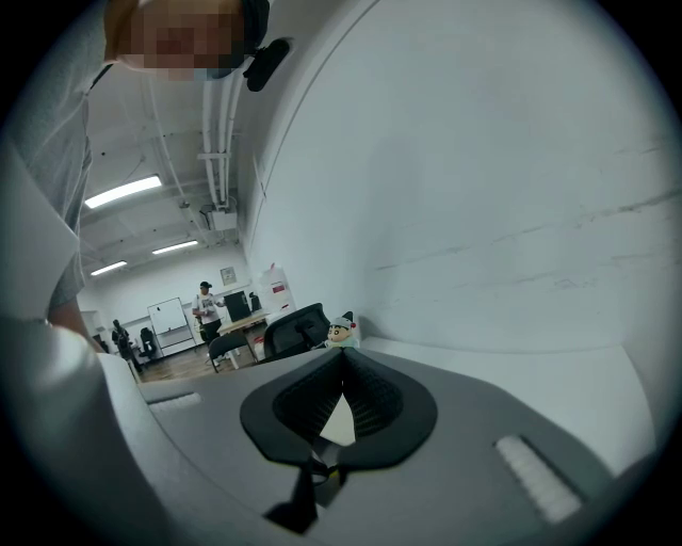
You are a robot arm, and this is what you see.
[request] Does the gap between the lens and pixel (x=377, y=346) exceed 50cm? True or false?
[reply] True
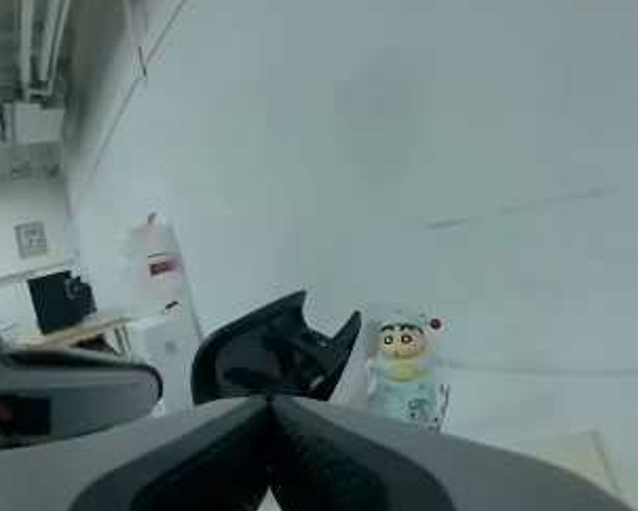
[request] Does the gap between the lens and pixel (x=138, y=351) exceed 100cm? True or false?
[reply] True
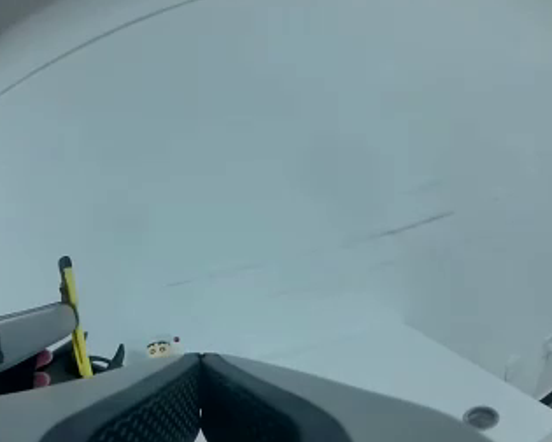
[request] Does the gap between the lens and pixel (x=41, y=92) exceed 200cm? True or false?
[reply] False
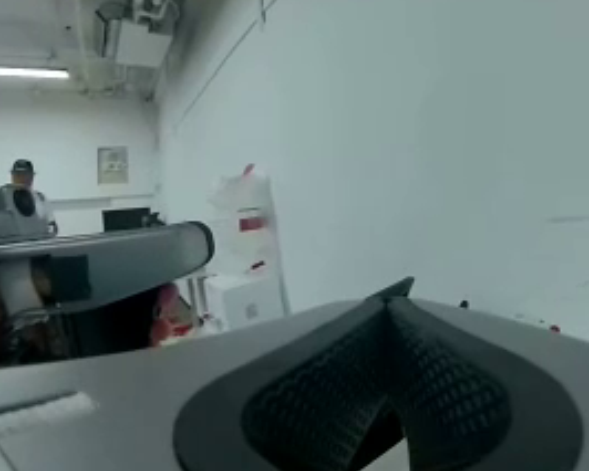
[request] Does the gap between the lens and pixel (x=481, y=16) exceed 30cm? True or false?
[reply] True
